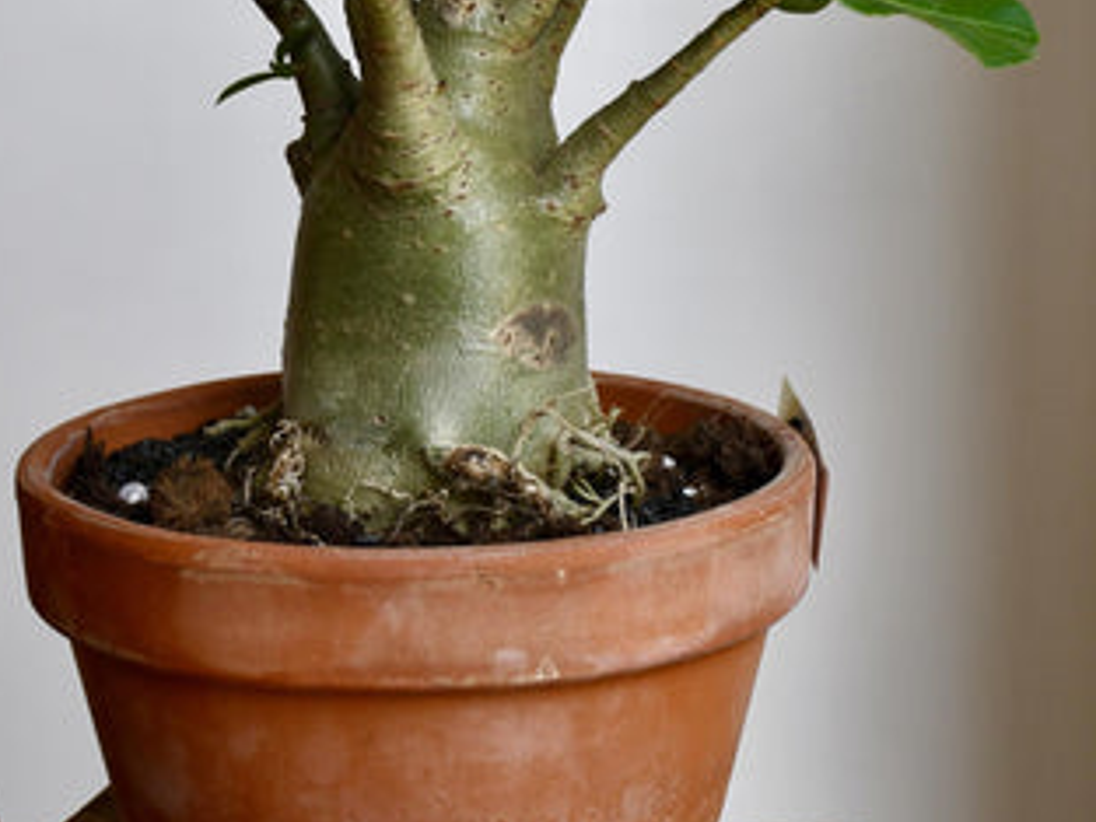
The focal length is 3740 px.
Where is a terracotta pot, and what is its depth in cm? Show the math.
Position in the image: (418, 708)
Opposite edges: (89, 701), (740, 715)
Apparent size = sqrt((740 - 89)**2 + (715 - 701)**2) = 651 px
Real size ~ 14.8 cm
Depth = focal length * real size / apparent size = 3740 * 14.8 / 651 = 85.0 cm
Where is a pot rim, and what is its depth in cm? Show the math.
Position in the image: (397, 561)
Opposite edges: (19, 498), (782, 498)
Apparent size = 782 - 19 = 763 px
Real size ~ 17.4 cm
Depth = focal length * real size / apparent size = 3740 * 17.4 / 763 = 85.3 cm
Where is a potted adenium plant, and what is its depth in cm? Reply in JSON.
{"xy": [442, 201], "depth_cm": 89.4}
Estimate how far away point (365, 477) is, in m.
0.894
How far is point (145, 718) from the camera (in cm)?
86.4
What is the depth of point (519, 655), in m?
0.831
